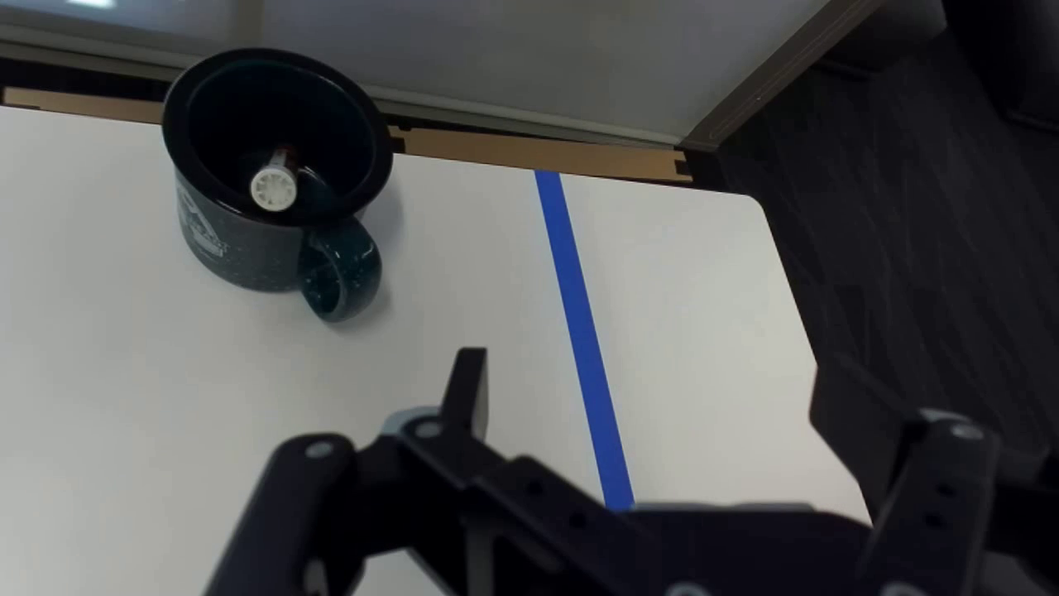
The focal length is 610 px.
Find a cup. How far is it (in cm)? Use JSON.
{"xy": [246, 247], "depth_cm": 30.3}
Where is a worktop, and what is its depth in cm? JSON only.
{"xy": [464, 273], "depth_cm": 42.0}
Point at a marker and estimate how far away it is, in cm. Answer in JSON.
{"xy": [273, 187], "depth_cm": 26.9}
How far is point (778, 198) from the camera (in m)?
1.991
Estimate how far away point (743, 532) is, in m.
0.091
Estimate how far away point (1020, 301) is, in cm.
248.4
